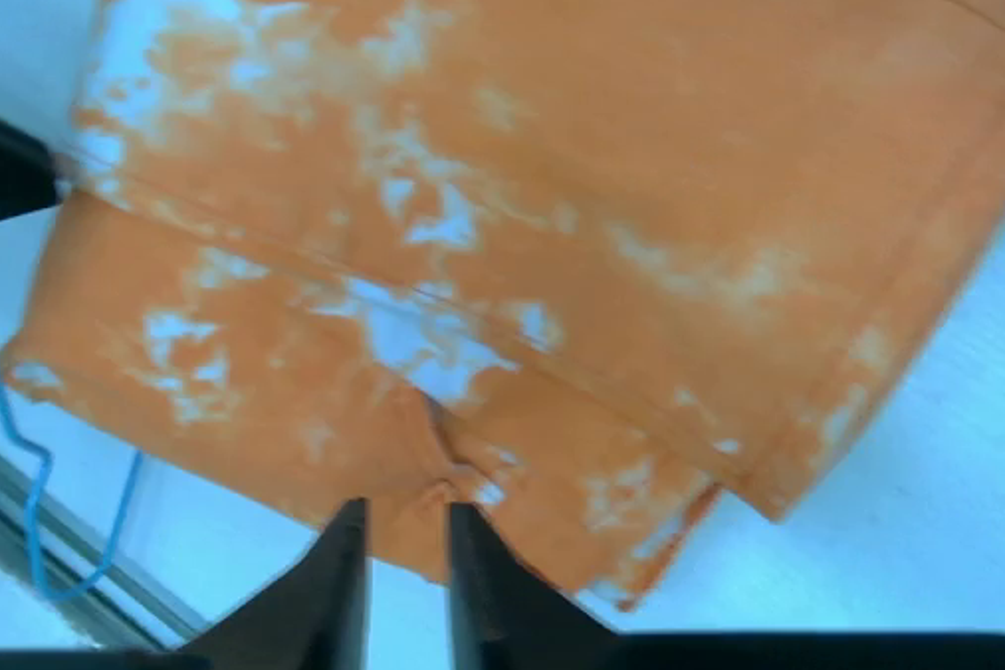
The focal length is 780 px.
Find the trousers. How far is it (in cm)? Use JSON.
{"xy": [563, 173], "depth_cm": 22.2}
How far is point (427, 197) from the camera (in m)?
0.23
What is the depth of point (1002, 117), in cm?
20.1
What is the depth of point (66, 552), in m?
0.35
